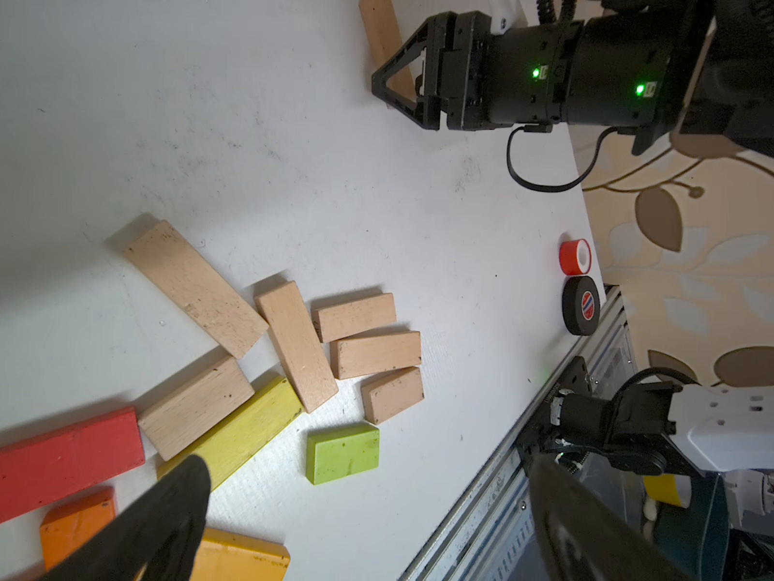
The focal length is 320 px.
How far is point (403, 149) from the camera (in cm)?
31.8
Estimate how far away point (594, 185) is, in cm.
59.0
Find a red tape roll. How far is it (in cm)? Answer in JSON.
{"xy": [576, 249], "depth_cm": 47.7}
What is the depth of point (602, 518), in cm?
6.9
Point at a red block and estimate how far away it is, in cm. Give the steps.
Position in the image: (31, 473)
Opposite edges: (51, 432), (71, 494)
Apparent size = sqrt((71 - 51)^2 + (494 - 432)^2) = 65 px
Real size ≈ 3.1 cm
Depth = focal length * real size / apparent size = 320 * 3.1 / 65 = 15.3 cm
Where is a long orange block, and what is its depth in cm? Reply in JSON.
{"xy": [73, 521], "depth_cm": 16.3}
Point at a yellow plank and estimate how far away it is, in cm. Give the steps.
Position in the image: (231, 442)
Opposite edges: (219, 423), (247, 460)
Apparent size = sqrt((247 - 219)^2 + (460 - 423)^2) = 46 px
Real size ≈ 3.1 cm
Depth = focal length * real size / apparent size = 320 * 3.1 / 46 = 21.6 cm
